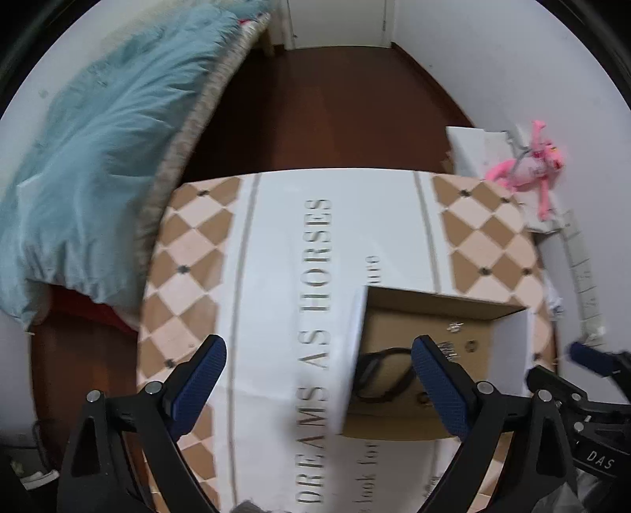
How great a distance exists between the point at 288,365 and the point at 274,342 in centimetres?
2.8

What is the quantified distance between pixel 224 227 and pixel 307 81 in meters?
1.42

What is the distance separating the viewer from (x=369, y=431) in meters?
0.16

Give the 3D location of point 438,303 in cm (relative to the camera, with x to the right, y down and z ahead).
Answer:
(11.1, 3.2, 20.0)

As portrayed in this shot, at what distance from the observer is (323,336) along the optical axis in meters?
0.24

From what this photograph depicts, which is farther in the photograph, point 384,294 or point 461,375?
point 384,294

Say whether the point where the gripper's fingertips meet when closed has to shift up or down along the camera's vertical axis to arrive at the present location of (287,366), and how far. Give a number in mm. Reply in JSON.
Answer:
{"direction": "down", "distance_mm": 66}

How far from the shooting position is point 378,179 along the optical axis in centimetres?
30.9

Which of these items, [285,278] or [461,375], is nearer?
[461,375]

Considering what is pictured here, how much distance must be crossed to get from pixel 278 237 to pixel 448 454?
0.33 m

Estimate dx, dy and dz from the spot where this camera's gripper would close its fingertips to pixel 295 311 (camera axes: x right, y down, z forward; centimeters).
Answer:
(-2.2, 1.1, 12.2)

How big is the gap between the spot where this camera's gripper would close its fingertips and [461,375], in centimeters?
7.9

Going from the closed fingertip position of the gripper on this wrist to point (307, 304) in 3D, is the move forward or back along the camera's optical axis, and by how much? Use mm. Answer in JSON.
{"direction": "forward", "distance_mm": 125}

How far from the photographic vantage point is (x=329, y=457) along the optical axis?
0.639 ft

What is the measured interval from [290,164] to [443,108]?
39.47 inches

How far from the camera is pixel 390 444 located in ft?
0.64

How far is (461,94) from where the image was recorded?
0.87 metres

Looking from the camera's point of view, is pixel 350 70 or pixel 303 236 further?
pixel 350 70

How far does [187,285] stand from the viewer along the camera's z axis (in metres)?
0.27

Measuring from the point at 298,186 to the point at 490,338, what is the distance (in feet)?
1.01

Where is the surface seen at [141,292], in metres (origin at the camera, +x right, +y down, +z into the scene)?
(-0.274, 0.038, 0.305)

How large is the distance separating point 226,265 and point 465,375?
265 millimetres

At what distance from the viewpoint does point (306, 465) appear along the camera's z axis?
19.2cm

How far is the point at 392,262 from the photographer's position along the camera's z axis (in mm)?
266

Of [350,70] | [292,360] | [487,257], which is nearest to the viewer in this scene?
[292,360]

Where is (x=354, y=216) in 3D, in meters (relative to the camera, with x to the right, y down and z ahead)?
(0.046, -0.064, 0.289)

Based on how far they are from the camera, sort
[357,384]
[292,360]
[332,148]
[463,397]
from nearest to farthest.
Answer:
[463,397]
[357,384]
[292,360]
[332,148]
